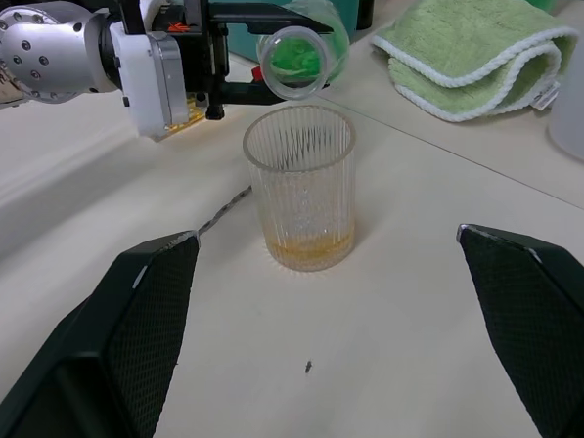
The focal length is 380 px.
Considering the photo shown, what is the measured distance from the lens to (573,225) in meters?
0.28

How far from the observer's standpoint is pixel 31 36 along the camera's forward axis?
22.6cm

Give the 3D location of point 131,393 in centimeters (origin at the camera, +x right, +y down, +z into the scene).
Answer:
(-2.7, 2.9, 6.4)

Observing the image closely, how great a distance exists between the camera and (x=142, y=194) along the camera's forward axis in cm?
34.9

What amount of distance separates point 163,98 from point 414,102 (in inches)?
11.22

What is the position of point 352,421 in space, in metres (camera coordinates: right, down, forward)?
(0.033, 0.110, 0.209)

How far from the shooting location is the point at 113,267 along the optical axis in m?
0.07

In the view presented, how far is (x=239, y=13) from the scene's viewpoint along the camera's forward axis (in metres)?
0.23

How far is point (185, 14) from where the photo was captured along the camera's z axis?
0.23 metres

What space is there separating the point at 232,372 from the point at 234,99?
0.18 meters

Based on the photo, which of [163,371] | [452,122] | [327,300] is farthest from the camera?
[452,122]

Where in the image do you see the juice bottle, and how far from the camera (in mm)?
[302, 53], 232 mm

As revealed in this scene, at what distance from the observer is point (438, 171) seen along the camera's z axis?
336 mm

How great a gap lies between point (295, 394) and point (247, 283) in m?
0.09

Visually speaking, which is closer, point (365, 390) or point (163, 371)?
point (163, 371)

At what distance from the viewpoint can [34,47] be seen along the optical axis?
0.23 metres

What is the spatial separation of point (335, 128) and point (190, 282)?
17.3 centimetres

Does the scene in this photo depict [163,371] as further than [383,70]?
No
